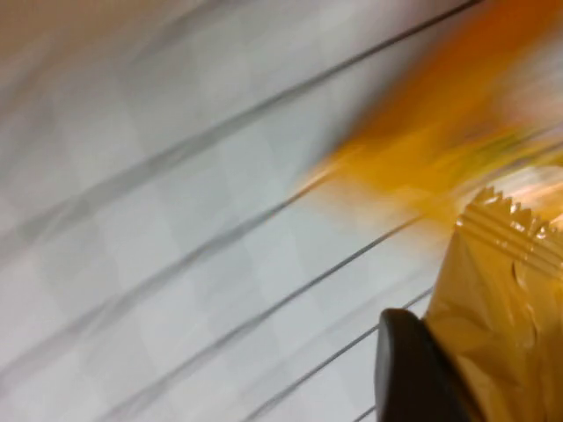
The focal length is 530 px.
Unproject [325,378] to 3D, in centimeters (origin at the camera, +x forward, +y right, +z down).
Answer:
(27.9, 2.4, 8.4)

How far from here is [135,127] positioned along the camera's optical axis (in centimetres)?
22.0

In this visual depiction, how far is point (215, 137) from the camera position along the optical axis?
234mm

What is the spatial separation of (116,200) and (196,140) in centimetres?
4.2

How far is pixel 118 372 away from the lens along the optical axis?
23.5cm

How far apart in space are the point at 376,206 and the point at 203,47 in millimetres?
116

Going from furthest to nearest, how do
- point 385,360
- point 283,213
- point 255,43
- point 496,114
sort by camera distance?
point 496,114, point 283,213, point 255,43, point 385,360

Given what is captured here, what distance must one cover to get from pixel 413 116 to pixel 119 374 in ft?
0.614

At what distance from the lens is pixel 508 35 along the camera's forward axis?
0.283 meters

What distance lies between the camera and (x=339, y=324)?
10.94 inches

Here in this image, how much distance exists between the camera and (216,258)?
0.803ft

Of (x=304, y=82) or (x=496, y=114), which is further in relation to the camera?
(x=496, y=114)

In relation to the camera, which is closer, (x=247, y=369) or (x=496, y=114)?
(x=247, y=369)

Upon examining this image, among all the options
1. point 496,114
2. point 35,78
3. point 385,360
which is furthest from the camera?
point 496,114

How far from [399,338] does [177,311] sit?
0.161 metres

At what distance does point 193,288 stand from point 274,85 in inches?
3.91

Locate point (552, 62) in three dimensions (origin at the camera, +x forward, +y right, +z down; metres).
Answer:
(0.299, 0.153, -0.087)

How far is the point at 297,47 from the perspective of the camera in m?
0.239

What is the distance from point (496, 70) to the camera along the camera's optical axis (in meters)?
0.285

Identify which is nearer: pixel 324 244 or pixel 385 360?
pixel 385 360

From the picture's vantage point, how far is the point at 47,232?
21.5cm

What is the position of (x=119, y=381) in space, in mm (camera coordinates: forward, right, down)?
(236, -70, 72)

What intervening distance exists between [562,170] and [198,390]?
244 mm
